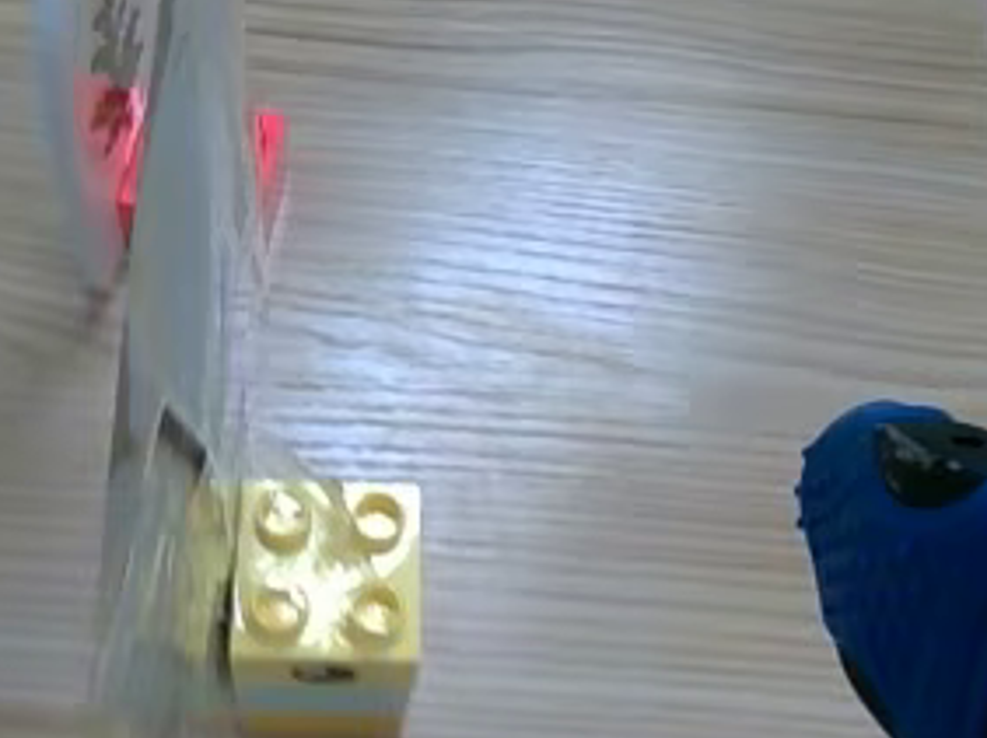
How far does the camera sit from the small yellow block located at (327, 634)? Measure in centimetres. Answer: ~24.4 centimetres
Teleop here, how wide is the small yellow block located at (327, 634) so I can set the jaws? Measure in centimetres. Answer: ~3.3 centimetres
